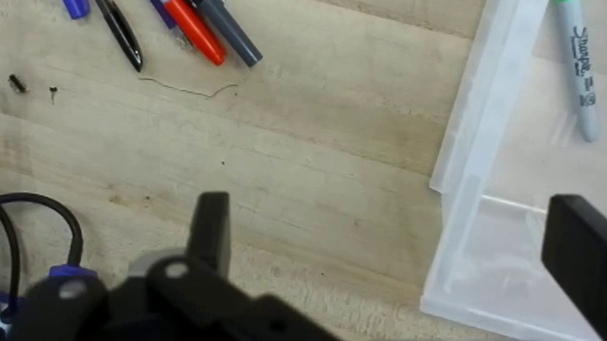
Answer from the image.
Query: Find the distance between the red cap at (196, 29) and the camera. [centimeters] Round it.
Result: 36 cm
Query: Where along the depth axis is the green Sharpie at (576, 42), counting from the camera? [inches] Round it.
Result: 13 in
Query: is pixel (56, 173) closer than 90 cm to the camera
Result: Yes
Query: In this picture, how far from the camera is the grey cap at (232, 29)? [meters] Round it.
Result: 0.36 m
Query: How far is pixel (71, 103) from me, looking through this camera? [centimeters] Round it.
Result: 42 cm
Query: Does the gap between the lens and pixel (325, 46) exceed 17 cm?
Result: Yes
